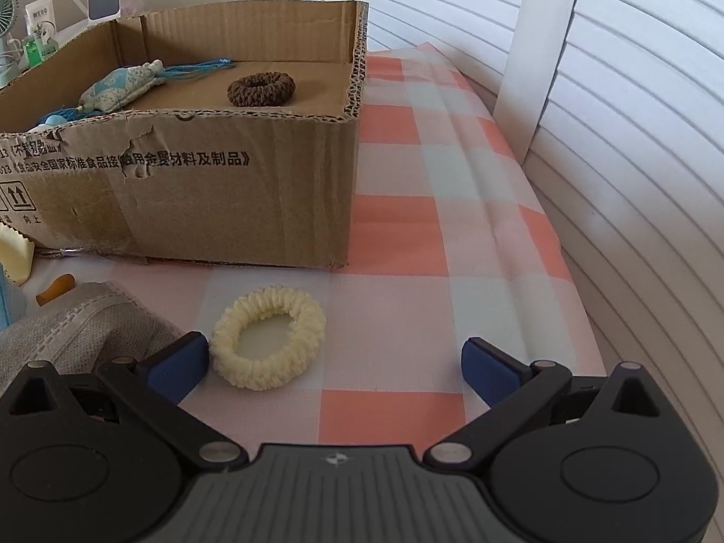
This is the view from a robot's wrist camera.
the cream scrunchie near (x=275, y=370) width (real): 4.1 centimeters
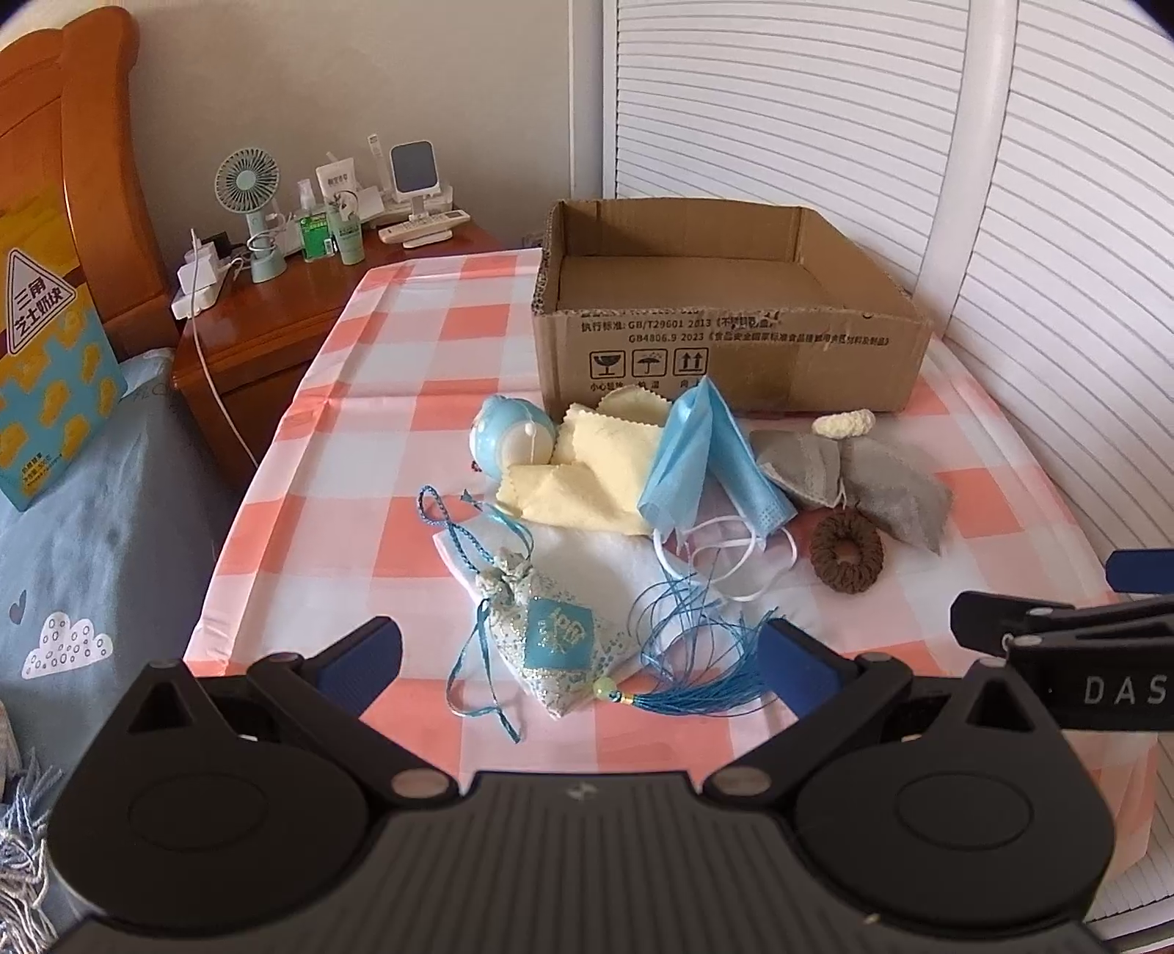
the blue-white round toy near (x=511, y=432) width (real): 4.5 centimeters
